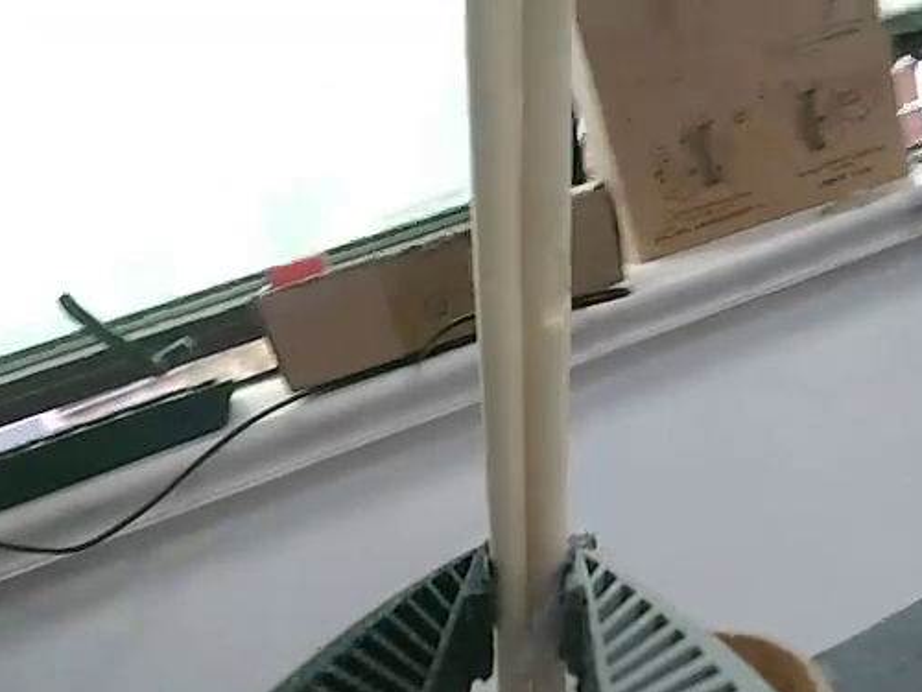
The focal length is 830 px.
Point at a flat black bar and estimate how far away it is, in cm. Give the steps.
Pixel: (67, 453)
Edges: (76, 428), (93, 477)
Span in pixels = sqrt((93 - 76)^2 + (477 - 428)^2) = 52 px
Real span: about 2.3 cm
Depth = focal length * real span / span in pixels = 830 * 2.3 / 52 = 36.7 cm
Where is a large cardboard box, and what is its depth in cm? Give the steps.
Pixel: (749, 111)
Edges: (591, 133), (893, 93)
Span in pixels = sqrt((893 - 591)^2 + (133 - 93)^2) = 305 px
Real span: about 18.6 cm
Depth = focal length * real span / span in pixels = 830 * 18.6 / 305 = 50.6 cm
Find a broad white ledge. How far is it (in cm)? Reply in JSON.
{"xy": [779, 264], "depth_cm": 45.1}
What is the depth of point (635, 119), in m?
0.473
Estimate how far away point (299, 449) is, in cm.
39.6
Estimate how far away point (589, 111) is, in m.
0.475
